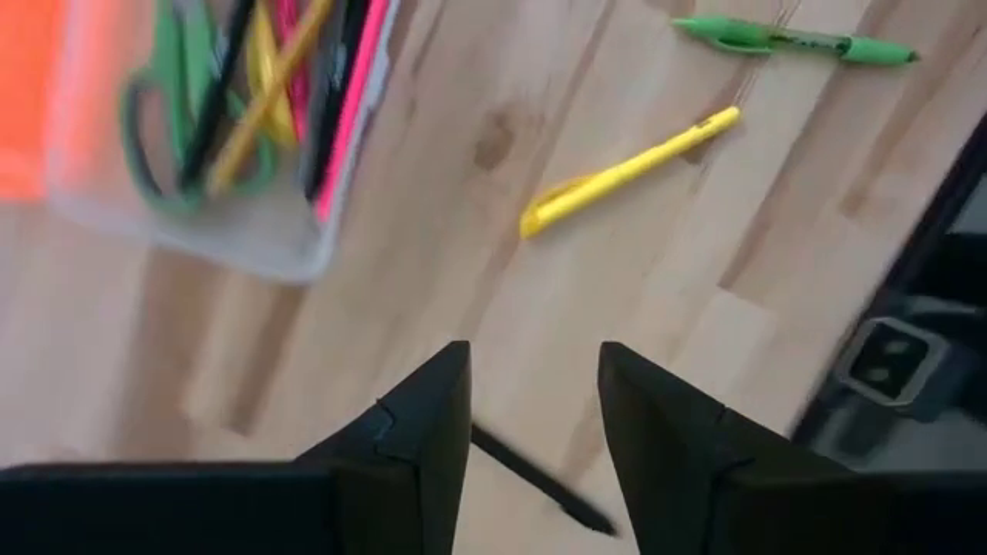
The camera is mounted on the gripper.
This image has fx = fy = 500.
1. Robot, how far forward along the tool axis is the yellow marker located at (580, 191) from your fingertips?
Still 17.9 centimetres.
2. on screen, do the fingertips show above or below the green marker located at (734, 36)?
In the photo, the fingertips are below the green marker located at (734, 36).
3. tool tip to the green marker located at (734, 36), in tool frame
It's 11.7 centimetres right, 8.9 centimetres up and 19.8 centimetres forward.
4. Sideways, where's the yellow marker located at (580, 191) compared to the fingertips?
I'd say 3.5 centimetres right.
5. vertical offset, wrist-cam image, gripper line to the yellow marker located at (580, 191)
Shift 0.8 centimetres up to line up.
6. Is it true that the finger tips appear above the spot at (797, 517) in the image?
Yes.
